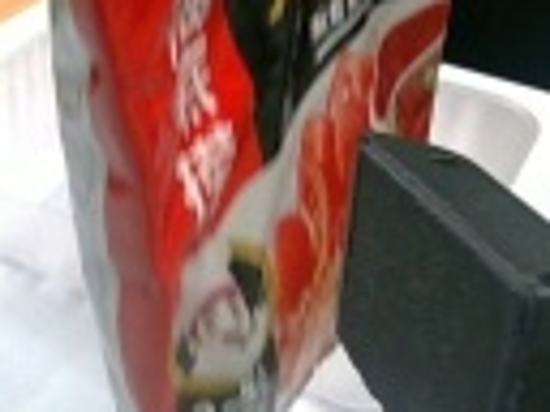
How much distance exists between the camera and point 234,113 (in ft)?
0.650

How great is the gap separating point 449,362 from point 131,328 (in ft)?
0.379

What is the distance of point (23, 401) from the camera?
15.41 inches

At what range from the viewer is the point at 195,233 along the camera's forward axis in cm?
19.7

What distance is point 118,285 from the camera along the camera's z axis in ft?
0.637

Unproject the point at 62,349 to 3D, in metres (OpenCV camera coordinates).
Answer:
(-0.098, 0.066, 0.419)

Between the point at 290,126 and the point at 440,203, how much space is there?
0.126 metres

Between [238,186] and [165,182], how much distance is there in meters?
0.026

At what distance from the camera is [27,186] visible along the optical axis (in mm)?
499

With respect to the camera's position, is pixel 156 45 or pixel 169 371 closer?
pixel 156 45

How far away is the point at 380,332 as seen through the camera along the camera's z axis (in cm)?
10.7

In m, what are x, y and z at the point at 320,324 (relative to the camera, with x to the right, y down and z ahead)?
(0.011, 0.032, 0.258)

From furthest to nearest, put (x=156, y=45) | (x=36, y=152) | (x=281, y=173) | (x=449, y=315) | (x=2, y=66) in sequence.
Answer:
(x=36, y=152) > (x=2, y=66) > (x=281, y=173) > (x=156, y=45) > (x=449, y=315)

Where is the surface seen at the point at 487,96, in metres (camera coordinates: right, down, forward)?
(0.097, -0.052, 0.474)

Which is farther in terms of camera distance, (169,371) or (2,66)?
(2,66)

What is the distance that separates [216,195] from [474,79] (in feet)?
1.467

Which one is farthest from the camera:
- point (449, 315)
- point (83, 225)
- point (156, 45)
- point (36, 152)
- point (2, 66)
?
point (36, 152)

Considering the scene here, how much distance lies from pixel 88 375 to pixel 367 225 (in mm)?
323

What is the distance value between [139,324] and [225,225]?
2.9cm

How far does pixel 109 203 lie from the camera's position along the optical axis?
0.184 metres

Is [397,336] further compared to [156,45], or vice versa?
[156,45]

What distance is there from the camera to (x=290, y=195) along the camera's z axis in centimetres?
22.8

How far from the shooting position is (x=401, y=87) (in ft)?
0.888
